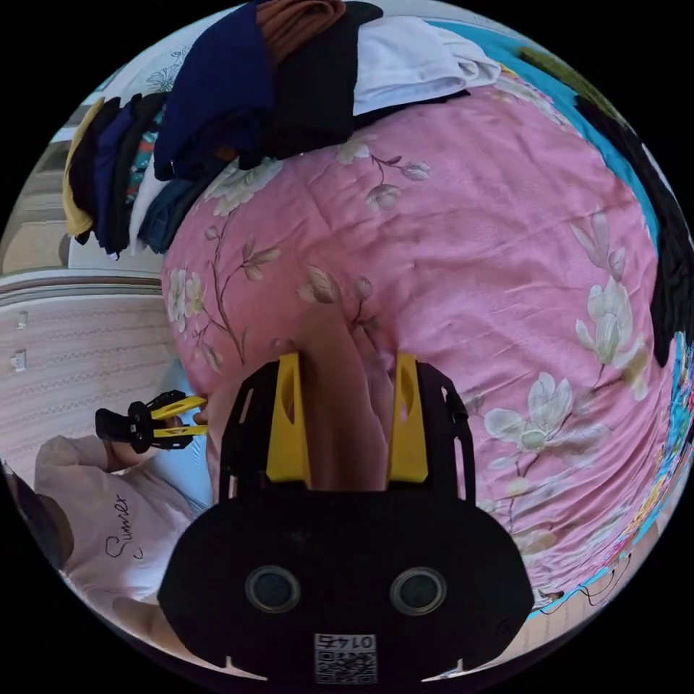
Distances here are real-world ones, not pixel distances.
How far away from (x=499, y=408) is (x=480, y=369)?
37mm

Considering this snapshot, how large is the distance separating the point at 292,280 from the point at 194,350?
7.62 inches

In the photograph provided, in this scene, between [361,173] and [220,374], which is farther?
[220,374]

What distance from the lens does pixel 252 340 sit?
194 mm

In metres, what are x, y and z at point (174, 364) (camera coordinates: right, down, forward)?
(-0.365, 0.022, 0.348)

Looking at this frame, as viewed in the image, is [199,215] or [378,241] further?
[199,215]

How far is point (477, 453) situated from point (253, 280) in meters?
0.263

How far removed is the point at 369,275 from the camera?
147mm

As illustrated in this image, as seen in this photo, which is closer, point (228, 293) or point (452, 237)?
point (452, 237)

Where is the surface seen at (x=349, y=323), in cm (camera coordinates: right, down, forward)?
(0.5, -2.4, 15.7)

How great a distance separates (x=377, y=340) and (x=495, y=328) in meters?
0.089

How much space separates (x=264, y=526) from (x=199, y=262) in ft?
1.002

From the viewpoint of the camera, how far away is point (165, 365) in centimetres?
34.3

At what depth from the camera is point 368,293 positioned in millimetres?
149

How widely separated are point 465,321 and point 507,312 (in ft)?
0.110

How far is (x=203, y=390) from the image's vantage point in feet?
0.811

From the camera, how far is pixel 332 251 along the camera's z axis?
15.7 cm

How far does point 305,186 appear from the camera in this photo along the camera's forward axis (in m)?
0.164

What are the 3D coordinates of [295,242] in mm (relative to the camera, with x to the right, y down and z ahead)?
(-45, -104, 170)

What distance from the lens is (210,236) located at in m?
0.211

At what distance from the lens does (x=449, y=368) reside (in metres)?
0.135
